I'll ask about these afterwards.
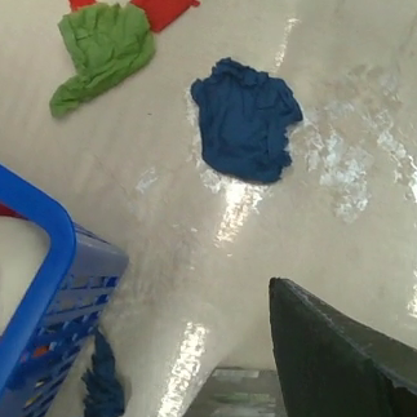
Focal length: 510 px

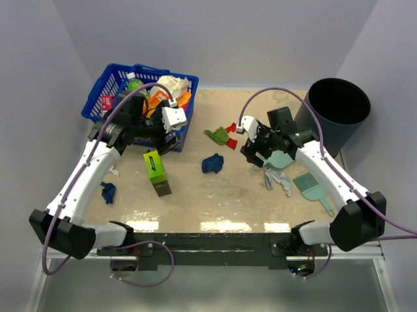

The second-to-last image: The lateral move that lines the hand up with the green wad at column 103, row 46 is 4 centimeters to the left.
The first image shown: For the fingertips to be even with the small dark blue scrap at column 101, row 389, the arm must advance 8 centimeters.
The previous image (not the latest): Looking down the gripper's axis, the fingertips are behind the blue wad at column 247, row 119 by 23 centimeters.
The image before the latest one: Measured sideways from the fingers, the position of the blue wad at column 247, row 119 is 8 centimeters to the right.
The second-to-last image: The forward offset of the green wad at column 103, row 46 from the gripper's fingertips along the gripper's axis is 31 centimeters.
